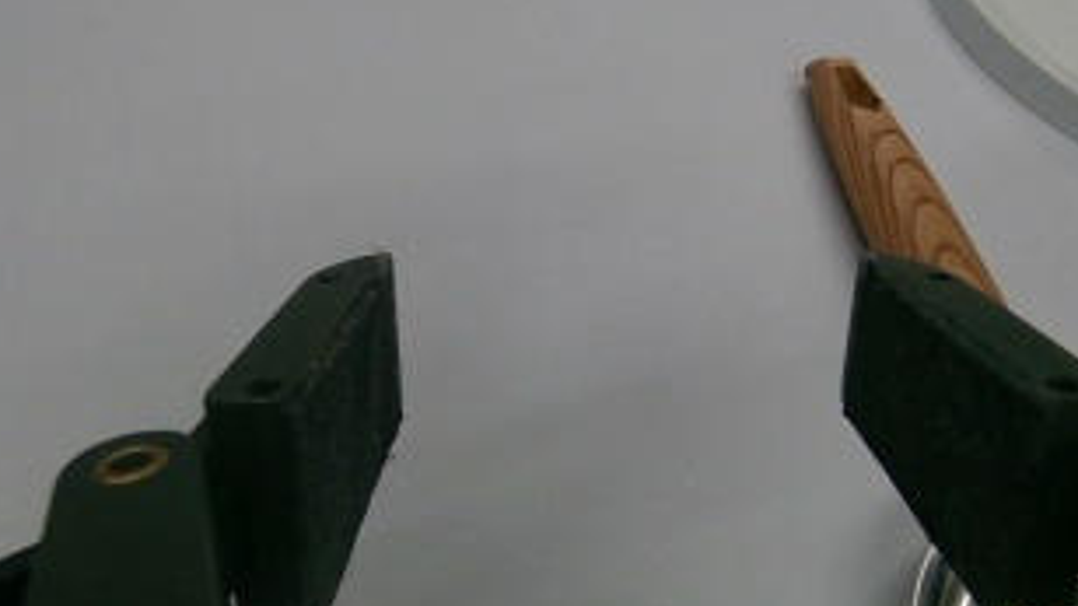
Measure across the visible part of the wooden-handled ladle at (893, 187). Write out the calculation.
Real size: about 2.1 cm
Endpoints: (850, 213), (926, 169)
Size in the image = sqrt((926 - 850)^2 + (213 - 169)^2) = 88 px
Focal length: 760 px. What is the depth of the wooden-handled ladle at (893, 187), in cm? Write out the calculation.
Distance from the camera = focal length * real size / size in the image = 760 * 2.1 / 88 = 18.1 cm
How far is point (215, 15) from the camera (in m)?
0.23
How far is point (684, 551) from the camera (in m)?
0.14
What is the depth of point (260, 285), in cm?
17.1
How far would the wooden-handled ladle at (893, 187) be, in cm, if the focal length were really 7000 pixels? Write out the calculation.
Distance from the camera = focal length * real size / size in the image = 7000 * 2.1 / 88 = 167.0 cm
